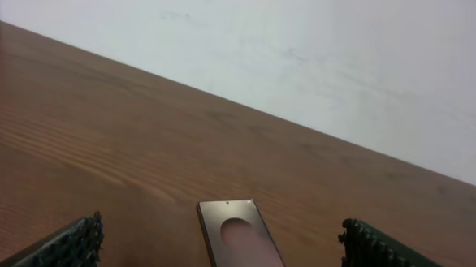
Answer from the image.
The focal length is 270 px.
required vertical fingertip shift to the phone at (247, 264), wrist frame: down 6.2 inches
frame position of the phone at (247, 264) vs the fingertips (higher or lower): lower
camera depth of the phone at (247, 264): 10.4 inches
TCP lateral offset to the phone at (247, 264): right 0.8 inches
